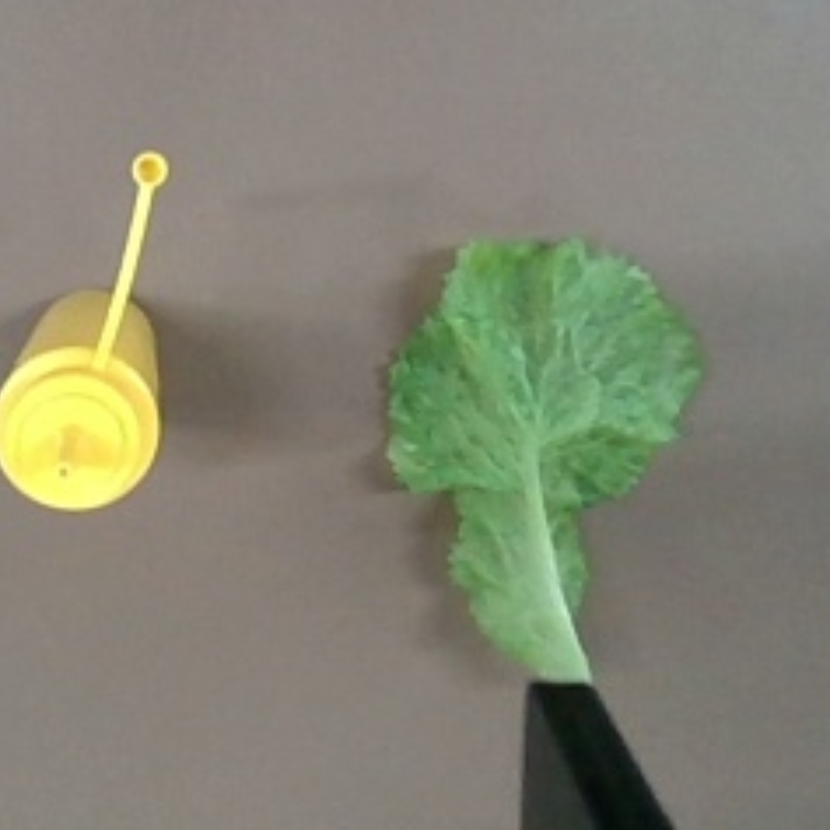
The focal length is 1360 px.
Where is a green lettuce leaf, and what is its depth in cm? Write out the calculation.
Location: (551, 372)
Opposite edges: (463, 590), (592, 249)
Apparent span = sqrt((592 - 463)^2 + (590 - 249)^2) = 365 px
True span: about 14.0 cm
Depth = focal length * true span / apparent span = 1360 * 14.0 / 365 = 52.2 cm
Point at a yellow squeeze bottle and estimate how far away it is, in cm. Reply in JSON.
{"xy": [75, 407], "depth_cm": 37.4}
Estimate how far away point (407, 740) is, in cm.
54.4
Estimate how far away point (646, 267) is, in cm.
53.3
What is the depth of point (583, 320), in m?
0.52
